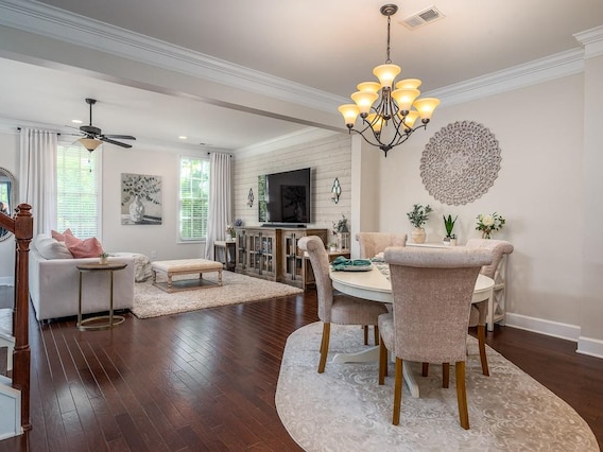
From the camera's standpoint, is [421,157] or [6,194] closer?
[421,157]

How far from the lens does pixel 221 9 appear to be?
9.12ft

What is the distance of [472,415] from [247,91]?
3618 mm

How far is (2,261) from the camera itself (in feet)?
20.1

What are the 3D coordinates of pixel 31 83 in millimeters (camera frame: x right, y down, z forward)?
(-3186, -1686, 4360)

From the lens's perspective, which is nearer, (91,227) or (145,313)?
(145,313)

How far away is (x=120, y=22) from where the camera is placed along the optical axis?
3011 mm

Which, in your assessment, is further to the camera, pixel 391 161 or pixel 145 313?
pixel 391 161

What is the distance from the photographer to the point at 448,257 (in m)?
1.80

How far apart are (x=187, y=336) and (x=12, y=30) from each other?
288 cm

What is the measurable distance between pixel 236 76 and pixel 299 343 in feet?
9.27

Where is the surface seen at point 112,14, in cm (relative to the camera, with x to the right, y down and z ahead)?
(-149, -166, 288)

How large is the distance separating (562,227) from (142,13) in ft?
13.8

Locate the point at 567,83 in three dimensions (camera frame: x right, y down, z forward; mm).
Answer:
(2612, -1402, 3496)

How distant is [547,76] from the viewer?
143 inches

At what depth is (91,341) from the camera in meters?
3.37

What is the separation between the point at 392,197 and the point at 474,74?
1.83 metres

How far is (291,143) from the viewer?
22.6 feet

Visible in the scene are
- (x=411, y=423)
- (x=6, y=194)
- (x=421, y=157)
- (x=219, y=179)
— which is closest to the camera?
(x=411, y=423)

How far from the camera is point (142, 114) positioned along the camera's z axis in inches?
220

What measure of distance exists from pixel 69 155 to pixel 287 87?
4723 mm

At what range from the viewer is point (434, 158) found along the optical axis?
4546 millimetres

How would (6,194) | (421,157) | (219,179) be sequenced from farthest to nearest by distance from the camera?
(219,179) > (6,194) > (421,157)
